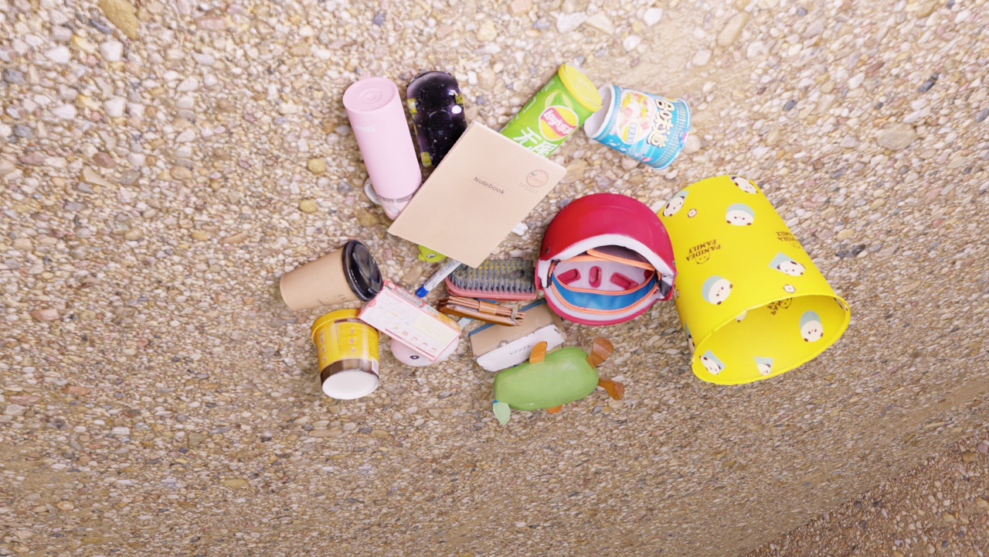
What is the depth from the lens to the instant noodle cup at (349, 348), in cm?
119.0
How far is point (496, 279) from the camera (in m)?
1.10
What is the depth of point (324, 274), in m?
1.01
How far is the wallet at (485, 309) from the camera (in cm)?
116.4
